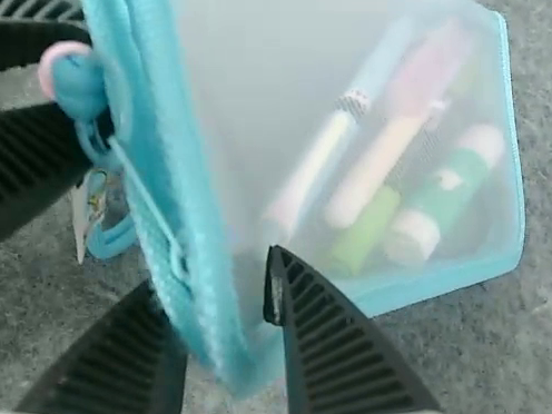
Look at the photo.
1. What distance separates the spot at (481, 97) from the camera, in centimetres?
24 cm.
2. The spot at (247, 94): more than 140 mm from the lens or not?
Yes.
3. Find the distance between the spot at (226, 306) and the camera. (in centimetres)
12 cm.
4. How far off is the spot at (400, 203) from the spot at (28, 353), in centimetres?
16 cm.
